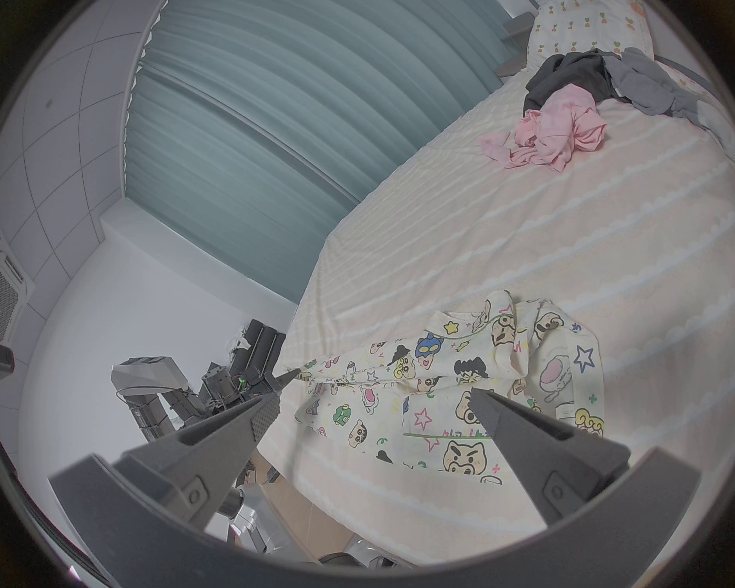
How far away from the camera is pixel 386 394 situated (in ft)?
1.041

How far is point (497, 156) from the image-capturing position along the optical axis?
384 millimetres

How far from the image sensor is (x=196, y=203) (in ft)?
5.076

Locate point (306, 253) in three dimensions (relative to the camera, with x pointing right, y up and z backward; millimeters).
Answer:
(-604, 398, -1960)

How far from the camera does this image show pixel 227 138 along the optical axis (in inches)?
43.74

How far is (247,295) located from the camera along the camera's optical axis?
7.253 ft

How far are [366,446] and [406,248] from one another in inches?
18.12

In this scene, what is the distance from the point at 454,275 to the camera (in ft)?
1.140

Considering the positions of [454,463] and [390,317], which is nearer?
[454,463]

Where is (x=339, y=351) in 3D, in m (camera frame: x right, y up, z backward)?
(-0.076, -0.154, -0.534)

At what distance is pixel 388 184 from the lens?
103.8cm

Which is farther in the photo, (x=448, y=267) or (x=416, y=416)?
(x=448, y=267)

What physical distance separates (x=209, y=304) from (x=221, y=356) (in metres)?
0.592

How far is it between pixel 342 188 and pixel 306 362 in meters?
1.277

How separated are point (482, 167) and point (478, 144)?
6.22 inches

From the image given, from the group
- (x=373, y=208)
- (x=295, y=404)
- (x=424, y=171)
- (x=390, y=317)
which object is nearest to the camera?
(x=390, y=317)

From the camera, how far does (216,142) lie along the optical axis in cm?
112.9

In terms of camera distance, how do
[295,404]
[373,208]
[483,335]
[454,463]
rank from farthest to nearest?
1. [373,208]
2. [295,404]
3. [483,335]
4. [454,463]

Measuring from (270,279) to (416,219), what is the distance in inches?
84.60

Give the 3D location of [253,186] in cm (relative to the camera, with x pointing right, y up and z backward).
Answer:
(-94.3, 88.8, -143.6)

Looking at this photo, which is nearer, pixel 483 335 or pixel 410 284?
pixel 483 335

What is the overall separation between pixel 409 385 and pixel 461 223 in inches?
13.41

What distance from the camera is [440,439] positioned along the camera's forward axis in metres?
0.195
